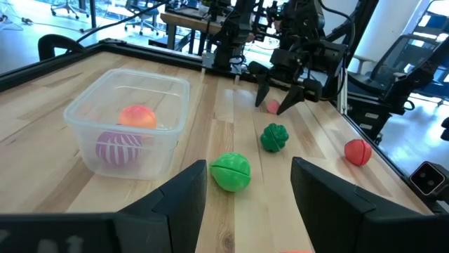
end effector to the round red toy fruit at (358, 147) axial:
288 mm.
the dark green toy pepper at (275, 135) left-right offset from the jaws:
Right: 71 mm.
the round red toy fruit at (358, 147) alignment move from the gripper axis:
Right: 234 mm, then down: 121 mm.
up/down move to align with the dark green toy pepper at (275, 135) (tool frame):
Down: 88 mm.
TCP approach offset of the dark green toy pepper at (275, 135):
263 mm.
